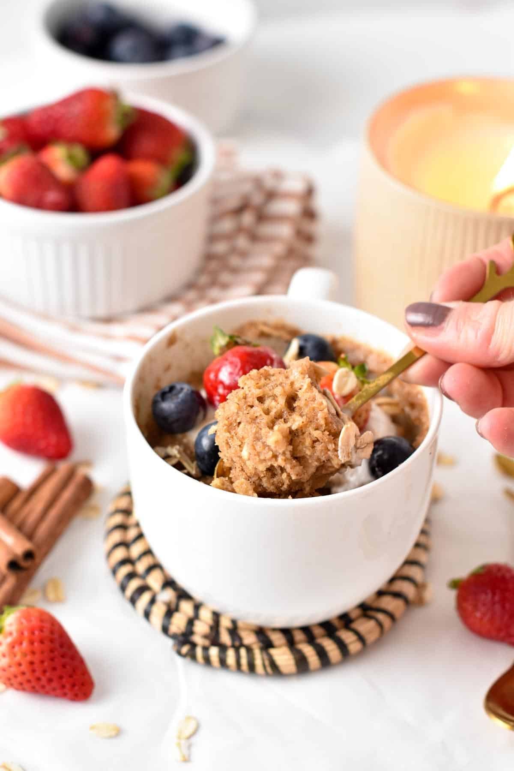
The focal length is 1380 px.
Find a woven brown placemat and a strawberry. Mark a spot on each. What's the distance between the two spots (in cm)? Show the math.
Woven brown placemat: at (246, 637), depth: about 45.1 cm
Strawberry: at (81, 119), depth: about 60.3 cm
Offset across the image: about 21.1 cm
Depth offset = 60.3 - 45.1 = 15.2 cm
Total distance = sqrt(offset across the image^2 + depth offset^2) = sqrt(21.1^2 + 15.2^2) = 26.0 cm
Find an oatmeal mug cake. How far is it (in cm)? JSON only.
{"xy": [287, 415], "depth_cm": 41.7}
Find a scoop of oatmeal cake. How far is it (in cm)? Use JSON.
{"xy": [283, 432], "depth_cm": 41.0}
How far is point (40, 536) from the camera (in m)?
0.487
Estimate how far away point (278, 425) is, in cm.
41.1
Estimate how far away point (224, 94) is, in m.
0.731
